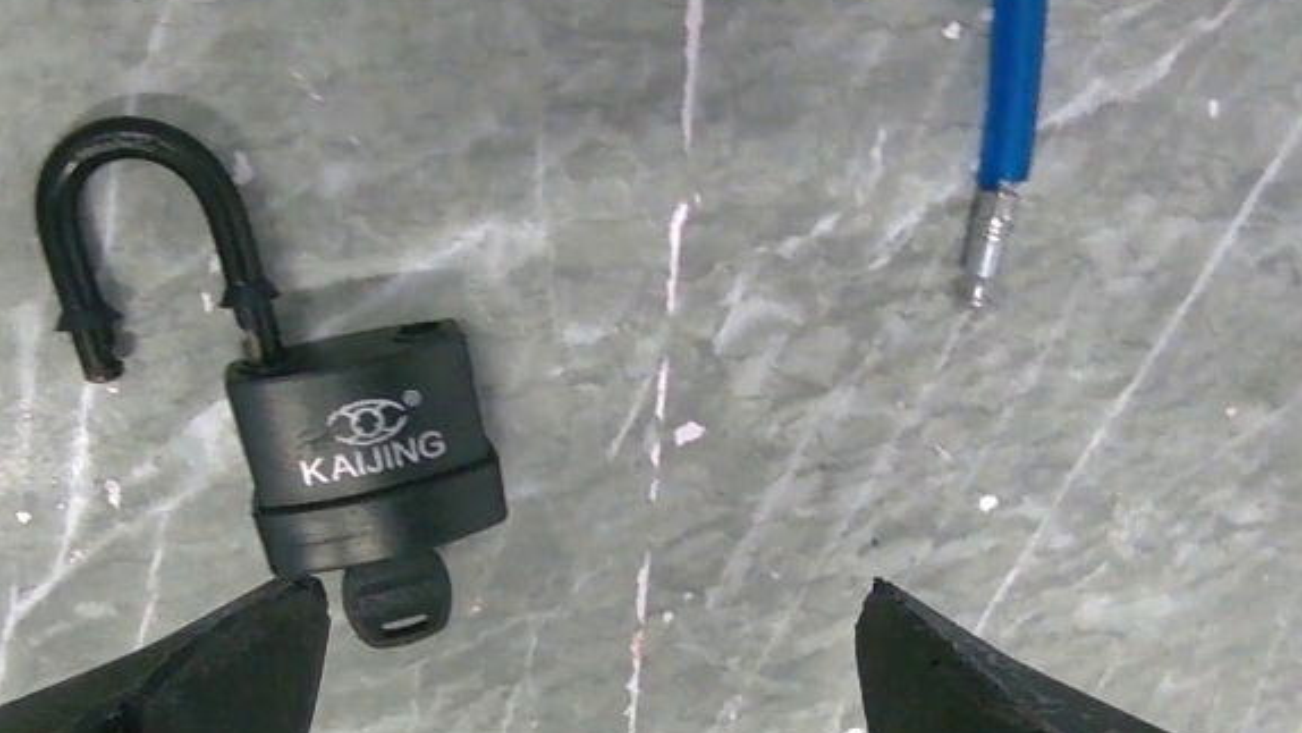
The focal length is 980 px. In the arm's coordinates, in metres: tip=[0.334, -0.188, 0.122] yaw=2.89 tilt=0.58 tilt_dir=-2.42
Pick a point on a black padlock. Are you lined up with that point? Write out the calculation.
Black padlock: pixel (354, 405)
Going straight down, the gripper lands at: (472, 405)
Error right in the image ≈ -0.026 m
Error up in the image ≈ 0.004 m
Image right, in the arm's axes = (cos(yaw), sin(yaw)) = (cos(2.89), sin(2.89)) = (-0.969, 0.249)
Image up, in the arm's axes = (-sin(yaw), cos(yaw)) = (-0.249, -0.969)
Move = error right × image right + error up × image up = -0.026 × (-0.969, 0.249) + 0.004 × (-0.249, -0.969) = (0.024, -0.010) m
Target = tip + move = (0.334, -0.188) + (0.024, -0.010) = (0.358, -0.198) m
Length of the move = √(0.024² + (-0.010)²) = 0.026 m
Lined up (within 0.02 m)? 0.026 ≥ 0.02, so no
